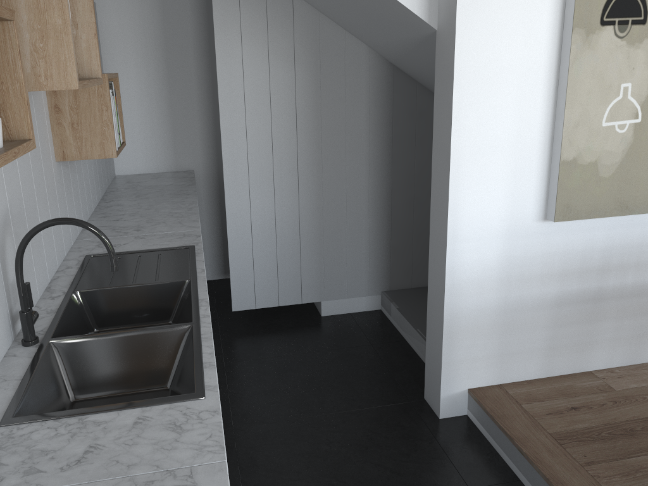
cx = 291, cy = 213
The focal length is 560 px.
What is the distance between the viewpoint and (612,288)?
8.62ft

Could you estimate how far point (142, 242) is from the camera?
251cm

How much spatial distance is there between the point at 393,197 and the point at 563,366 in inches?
55.4

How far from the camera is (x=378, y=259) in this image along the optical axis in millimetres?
3705

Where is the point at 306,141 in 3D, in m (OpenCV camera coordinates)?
(0.09, -0.44, 3.41)

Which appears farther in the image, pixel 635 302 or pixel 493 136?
pixel 635 302

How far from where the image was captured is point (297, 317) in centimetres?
373

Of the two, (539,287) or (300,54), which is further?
(300,54)

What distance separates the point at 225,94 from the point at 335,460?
80.0 inches

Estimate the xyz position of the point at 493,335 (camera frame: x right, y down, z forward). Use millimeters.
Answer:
(927, 560, 2568)

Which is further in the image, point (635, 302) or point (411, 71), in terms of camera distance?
point (411, 71)

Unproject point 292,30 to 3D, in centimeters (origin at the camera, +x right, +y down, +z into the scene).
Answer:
(0, -105, 323)

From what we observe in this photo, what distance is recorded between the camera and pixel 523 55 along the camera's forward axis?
2256mm

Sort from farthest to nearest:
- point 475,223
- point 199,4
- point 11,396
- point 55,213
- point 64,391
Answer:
point 199,4
point 475,223
point 55,213
point 64,391
point 11,396

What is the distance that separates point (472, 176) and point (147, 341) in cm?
147

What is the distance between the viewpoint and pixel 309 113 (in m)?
3.37

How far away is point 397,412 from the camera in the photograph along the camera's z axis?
2.69 meters

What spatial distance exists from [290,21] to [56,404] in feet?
7.99

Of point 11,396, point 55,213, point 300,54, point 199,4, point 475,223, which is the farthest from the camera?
point 199,4

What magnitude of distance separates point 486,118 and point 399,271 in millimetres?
1661

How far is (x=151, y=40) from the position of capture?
3.91m

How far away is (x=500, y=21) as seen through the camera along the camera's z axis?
2.20 meters

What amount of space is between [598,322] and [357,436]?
1266 mm
